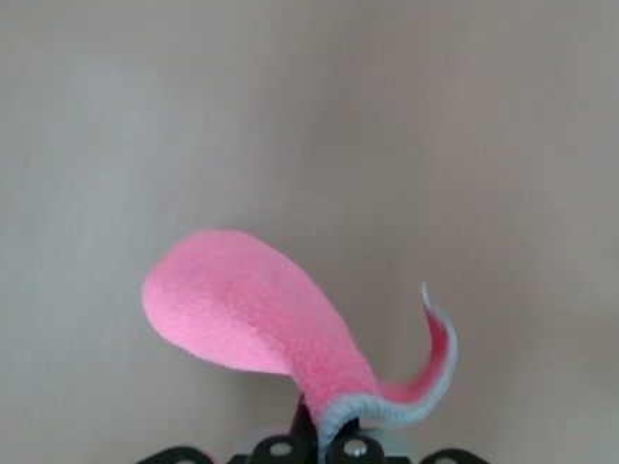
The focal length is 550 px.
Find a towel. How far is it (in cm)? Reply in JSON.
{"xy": [291, 326], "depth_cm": 16.6}
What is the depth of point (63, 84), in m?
0.45
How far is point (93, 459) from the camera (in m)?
0.43
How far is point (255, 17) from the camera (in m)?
0.51
